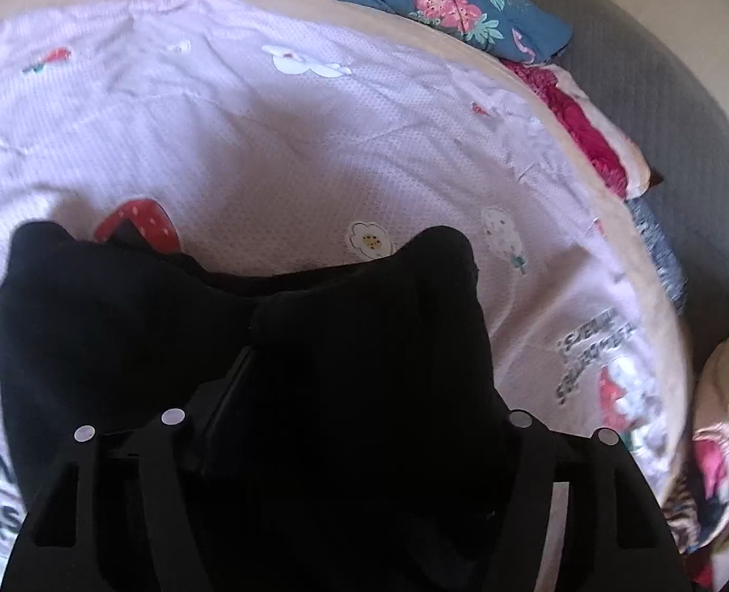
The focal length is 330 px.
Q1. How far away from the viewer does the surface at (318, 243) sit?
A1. 19.8 centimeters

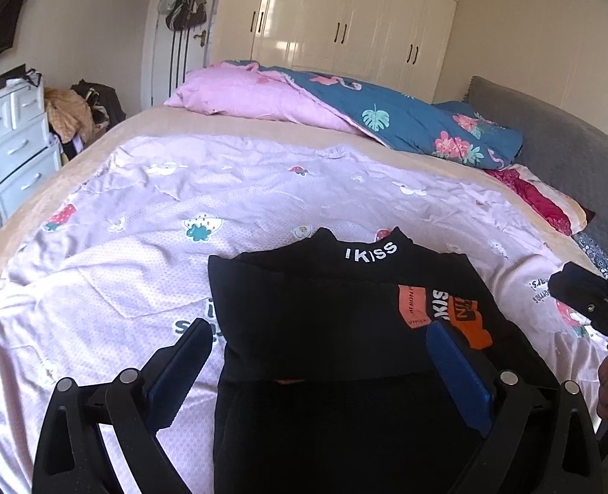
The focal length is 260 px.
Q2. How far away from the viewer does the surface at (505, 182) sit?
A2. 105.0 centimeters

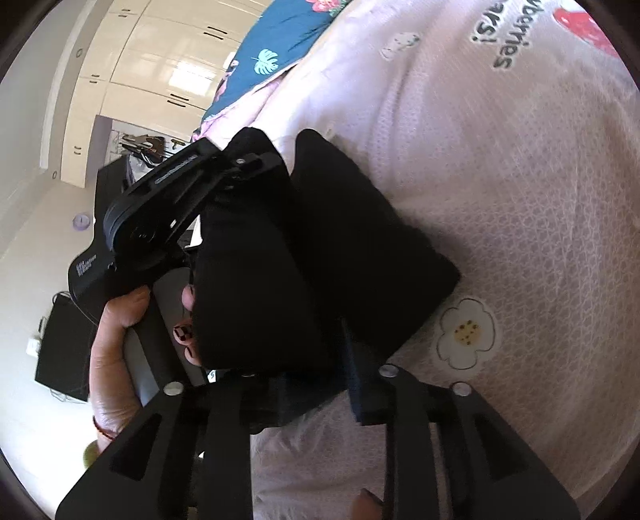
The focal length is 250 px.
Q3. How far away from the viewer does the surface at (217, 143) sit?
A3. 96.7 centimeters

